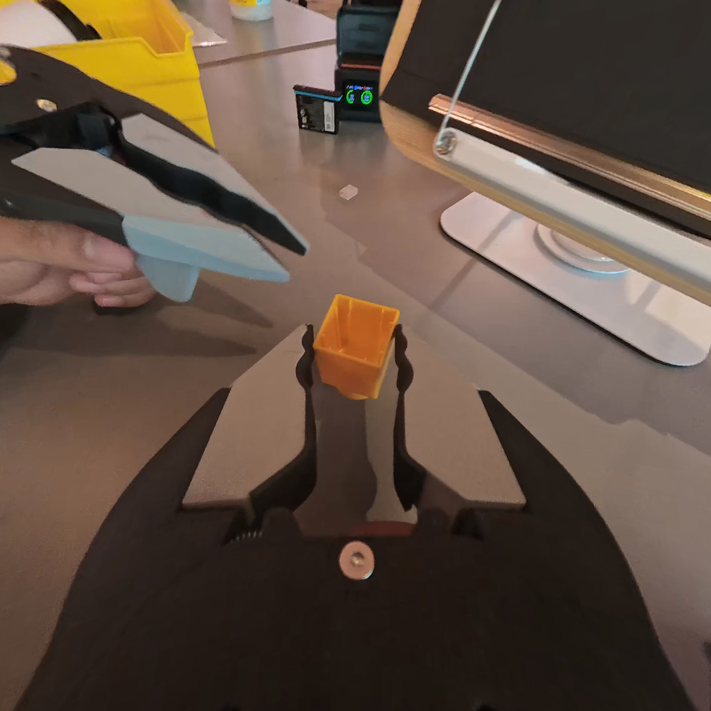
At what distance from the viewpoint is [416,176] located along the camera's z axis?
1.071ft

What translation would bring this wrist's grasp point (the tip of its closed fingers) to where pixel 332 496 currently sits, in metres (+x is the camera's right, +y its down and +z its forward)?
(-0.011, 0.089, 0.005)

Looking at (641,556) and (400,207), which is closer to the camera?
(641,556)

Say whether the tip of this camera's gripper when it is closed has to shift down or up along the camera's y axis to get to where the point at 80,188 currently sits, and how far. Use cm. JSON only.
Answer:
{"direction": "up", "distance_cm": 4.8}

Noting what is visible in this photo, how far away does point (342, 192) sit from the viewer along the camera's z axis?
0.971 ft

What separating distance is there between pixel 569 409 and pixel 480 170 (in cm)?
15.4

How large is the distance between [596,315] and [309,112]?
0.374 m

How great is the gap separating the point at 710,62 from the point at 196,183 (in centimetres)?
22.9

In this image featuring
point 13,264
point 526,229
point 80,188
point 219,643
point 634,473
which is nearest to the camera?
point 219,643

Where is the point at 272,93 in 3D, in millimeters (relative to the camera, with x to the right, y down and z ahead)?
(-117, -371, 423)

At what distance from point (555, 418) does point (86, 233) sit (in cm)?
26.5

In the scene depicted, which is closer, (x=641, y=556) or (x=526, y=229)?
(x=641, y=556)

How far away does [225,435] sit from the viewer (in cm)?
7.7

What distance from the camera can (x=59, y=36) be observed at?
270 millimetres

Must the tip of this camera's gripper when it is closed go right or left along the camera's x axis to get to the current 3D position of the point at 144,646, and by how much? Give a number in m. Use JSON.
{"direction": "left", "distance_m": 0.028}

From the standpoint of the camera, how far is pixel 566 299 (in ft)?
0.766

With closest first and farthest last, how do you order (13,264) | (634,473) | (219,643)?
(219,643)
(13,264)
(634,473)

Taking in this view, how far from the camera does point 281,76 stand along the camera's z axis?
1.503ft

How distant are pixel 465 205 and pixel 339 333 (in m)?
0.226

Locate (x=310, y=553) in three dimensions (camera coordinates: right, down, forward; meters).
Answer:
(-0.008, 0.034, 0.051)

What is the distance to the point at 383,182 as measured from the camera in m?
0.317

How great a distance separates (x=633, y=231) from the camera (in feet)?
0.452

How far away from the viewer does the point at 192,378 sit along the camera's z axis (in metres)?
0.190

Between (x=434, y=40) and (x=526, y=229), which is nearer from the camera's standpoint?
(x=434, y=40)

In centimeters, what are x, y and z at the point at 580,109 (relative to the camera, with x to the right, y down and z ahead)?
(11.2, -12.3, 14.9)

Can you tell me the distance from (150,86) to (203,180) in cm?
17.5

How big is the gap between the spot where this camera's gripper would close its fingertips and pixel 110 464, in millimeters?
151
